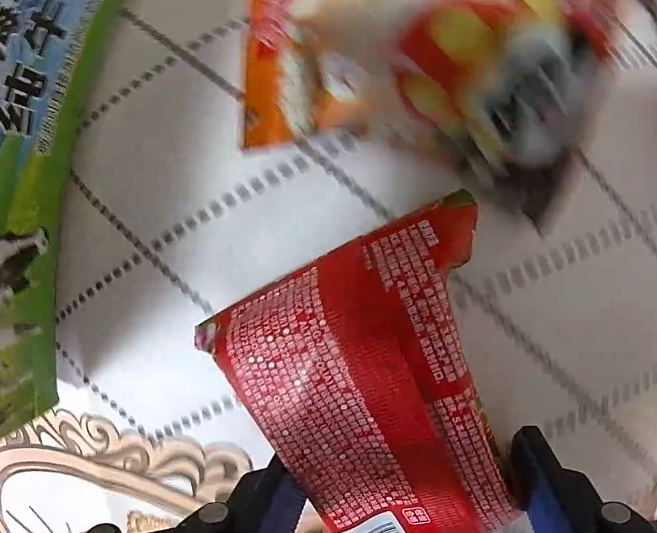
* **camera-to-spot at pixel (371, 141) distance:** 4.1 inches
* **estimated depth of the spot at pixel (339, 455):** 3.5 inches
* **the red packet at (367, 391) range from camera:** 3.3 inches
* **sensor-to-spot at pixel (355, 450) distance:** 3.4 inches
